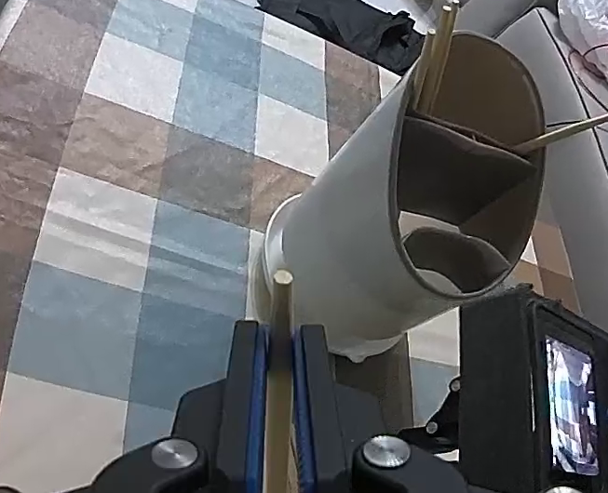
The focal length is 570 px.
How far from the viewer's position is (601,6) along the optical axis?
0.94 meters

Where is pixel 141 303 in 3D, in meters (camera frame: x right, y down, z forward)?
(-0.088, 0.032, 0.302)

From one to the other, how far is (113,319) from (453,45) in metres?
0.23

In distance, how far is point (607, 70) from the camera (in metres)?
0.97

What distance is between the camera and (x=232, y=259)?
0.35 metres

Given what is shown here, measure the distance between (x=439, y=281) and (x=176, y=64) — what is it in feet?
0.81

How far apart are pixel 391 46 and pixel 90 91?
87.4 centimetres

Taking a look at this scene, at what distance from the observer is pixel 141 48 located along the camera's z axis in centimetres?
38.3

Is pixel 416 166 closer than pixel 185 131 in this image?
Yes

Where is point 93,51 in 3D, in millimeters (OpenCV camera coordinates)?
(-144, -132, 358)

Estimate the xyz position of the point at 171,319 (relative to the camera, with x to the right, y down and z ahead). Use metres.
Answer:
(-0.072, 0.041, 0.308)

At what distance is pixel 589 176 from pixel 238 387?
2.912 ft

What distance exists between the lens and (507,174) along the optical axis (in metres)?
0.30

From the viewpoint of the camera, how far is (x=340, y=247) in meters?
0.29

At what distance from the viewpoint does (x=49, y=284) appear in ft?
0.91

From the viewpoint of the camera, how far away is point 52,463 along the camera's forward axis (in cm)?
23.8

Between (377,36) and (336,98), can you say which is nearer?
(336,98)

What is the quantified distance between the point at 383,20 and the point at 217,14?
774 mm

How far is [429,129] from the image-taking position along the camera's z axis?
0.27 meters

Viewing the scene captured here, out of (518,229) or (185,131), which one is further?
(185,131)

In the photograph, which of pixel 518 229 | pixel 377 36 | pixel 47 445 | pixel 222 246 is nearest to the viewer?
pixel 47 445

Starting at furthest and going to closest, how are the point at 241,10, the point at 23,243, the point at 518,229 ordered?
the point at 241,10 > the point at 518,229 > the point at 23,243

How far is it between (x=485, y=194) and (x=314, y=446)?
0.26m
